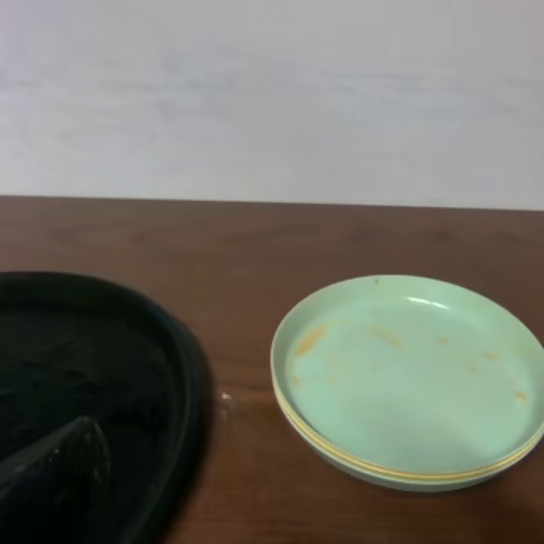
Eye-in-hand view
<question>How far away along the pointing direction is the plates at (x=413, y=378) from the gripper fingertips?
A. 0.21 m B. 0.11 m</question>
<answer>A</answer>
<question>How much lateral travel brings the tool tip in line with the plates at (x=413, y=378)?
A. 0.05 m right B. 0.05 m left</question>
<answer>A</answer>
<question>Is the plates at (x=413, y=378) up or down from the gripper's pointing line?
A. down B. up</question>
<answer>A</answer>
